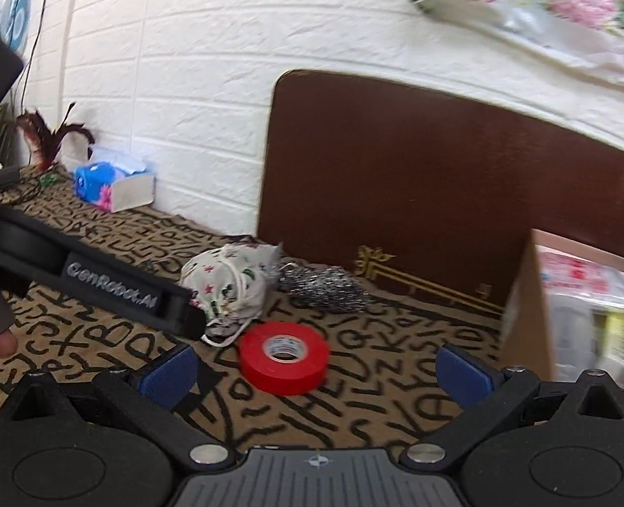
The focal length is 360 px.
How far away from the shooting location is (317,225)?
48.8cm

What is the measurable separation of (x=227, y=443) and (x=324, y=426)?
0.230ft

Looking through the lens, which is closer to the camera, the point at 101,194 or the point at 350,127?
the point at 350,127

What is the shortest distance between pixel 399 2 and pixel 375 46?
0.067 metres

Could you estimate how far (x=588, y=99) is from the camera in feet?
0.999

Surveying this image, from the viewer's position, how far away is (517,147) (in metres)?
0.344

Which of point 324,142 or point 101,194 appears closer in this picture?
point 324,142

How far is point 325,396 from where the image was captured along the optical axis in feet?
0.894

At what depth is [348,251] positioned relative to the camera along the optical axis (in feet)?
1.566

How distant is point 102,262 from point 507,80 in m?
0.425

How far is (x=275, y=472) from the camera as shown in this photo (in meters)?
0.052

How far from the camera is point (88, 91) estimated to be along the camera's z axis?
0.650 meters

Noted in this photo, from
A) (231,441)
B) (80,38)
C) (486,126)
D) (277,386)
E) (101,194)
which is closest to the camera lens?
(231,441)

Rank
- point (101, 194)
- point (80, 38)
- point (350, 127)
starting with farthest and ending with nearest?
point (80, 38)
point (101, 194)
point (350, 127)

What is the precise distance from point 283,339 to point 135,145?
0.521 meters

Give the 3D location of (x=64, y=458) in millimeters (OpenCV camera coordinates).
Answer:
(-43, 35, 46)

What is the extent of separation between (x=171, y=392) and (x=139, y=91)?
0.645 metres

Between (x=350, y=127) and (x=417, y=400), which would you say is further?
(x=350, y=127)

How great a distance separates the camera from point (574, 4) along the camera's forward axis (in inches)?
9.70

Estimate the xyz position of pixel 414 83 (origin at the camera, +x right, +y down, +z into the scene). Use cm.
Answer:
(12.1, -20.2, 39.3)

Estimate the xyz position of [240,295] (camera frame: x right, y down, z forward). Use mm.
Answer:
(-58, 34, 296)

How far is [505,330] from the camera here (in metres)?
0.347

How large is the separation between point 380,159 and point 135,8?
563mm
